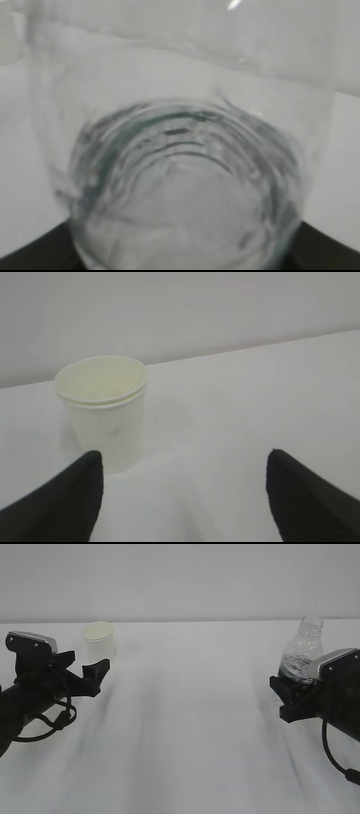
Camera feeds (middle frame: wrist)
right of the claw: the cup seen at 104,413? no
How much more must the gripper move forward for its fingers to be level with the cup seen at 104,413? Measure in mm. about 82 millimetres
